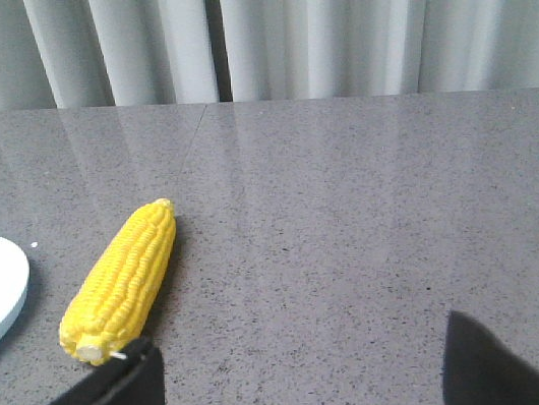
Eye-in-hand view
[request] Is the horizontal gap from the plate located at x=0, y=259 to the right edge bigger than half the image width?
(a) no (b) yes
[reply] b
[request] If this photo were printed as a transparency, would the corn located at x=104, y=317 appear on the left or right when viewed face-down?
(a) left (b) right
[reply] b
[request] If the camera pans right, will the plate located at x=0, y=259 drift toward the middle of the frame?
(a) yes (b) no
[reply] b
